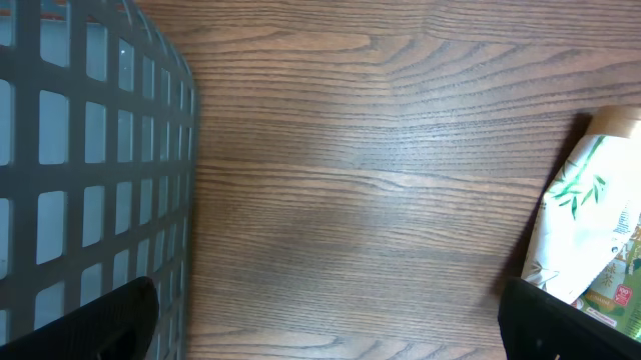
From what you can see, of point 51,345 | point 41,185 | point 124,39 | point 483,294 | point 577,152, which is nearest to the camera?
point 51,345

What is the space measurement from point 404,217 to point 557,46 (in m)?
0.205

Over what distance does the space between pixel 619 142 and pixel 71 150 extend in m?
0.355

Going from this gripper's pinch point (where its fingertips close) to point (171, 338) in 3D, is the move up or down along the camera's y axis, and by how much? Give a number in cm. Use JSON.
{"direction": "down", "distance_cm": 9.8}

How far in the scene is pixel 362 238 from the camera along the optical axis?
1.006 feet

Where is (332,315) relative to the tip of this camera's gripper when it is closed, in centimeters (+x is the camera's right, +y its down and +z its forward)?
(1.0, 9.6, 21.8)

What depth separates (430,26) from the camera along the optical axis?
29.2 centimetres

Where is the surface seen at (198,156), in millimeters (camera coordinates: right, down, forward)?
(-117, -24, 309)

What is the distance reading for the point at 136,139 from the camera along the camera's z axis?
184 mm

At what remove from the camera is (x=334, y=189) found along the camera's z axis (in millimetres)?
305

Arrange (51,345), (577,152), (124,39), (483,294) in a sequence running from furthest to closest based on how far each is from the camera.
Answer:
(483,294)
(577,152)
(124,39)
(51,345)

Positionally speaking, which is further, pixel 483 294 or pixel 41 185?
pixel 483 294

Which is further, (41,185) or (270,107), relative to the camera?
(270,107)

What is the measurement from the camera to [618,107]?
25.8 centimetres

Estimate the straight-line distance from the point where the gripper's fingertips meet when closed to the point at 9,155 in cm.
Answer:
10.8

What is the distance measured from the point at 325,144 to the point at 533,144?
0.190m

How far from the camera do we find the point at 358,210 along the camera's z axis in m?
0.305

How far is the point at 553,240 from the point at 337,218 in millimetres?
184

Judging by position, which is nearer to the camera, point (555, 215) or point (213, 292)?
point (555, 215)

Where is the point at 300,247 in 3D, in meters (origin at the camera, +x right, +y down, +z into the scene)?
(-0.020, 0.063, 0.310)

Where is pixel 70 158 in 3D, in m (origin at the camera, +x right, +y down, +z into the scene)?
(-0.102, -0.009, 0.131)

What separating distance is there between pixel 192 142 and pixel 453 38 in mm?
253

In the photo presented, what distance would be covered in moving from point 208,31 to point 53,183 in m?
0.228

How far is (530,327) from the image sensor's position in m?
0.075

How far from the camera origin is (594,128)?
0.268 meters

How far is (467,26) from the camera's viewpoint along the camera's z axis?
0.952ft

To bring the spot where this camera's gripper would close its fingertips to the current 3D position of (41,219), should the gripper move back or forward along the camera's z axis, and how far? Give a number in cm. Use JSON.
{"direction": "forward", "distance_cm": 2.3}
